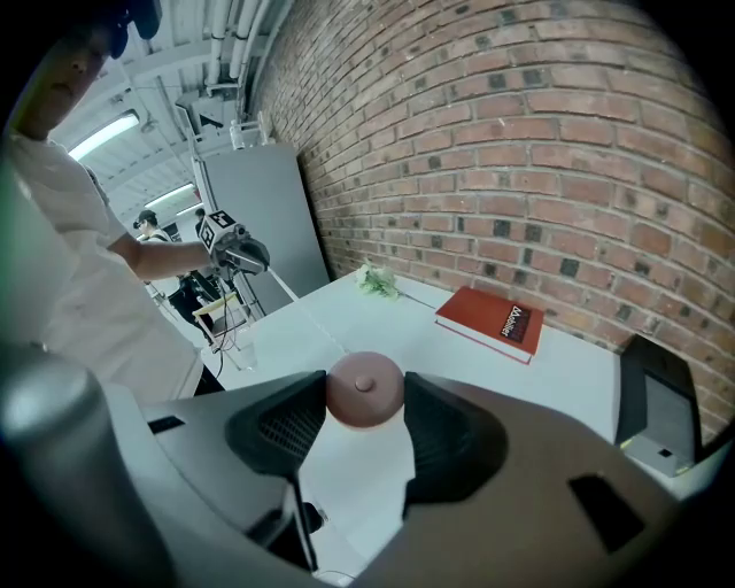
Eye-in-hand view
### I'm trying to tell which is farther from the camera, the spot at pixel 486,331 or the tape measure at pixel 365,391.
the spot at pixel 486,331

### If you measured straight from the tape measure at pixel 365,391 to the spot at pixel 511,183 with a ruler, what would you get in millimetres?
487 millimeters

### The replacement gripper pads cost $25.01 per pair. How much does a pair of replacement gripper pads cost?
A pair of replacement gripper pads costs $25.01.

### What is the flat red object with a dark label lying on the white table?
A book

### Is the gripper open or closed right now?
The gripper is closed around a round pinkish object.

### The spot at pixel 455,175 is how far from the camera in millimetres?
383 millimeters

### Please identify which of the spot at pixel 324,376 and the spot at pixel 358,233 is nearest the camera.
the spot at pixel 324,376

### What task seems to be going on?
Holding up a round pinkish object

